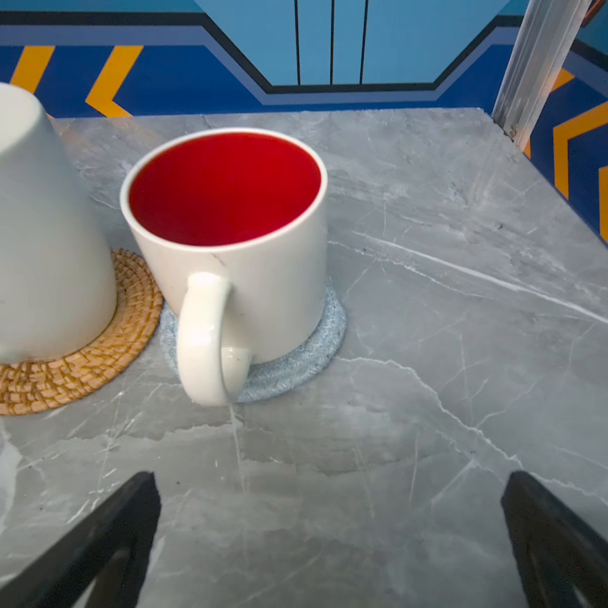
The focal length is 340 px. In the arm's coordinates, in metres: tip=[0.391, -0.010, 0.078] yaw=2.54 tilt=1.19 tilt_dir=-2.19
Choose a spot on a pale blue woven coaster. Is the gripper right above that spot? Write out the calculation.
Pale blue woven coaster: at (308, 358)
Going straight down, the gripper lands at: (327, 533)
Offset right in the picture ≈ -0.011 m
Offset up in the picture ≈ 0.074 m
Picture right, in the arm's axes = (cos(yaw), sin(yaw)) = (cos(2.54), sin(2.54)) = (-0.824, 0.566)
Picture up, in the arm's axes = (-sin(yaw), cos(yaw)) = (-0.566, -0.824)
Move = offset right × picture right + offset up × picture up = -0.011 × (-0.824, 0.566) + 0.074 × (-0.566, -0.824) = (-0.033, -0.067) m
Goal = tip + move = (0.391, -0.010) + (-0.033, -0.067) = (0.358, -0.077) m
Distance to move = √((-0.033)² + (-0.067)²) = 0.075 m
Lined up (within 0.02 m)? 0.075 ≥ 0.02, so no
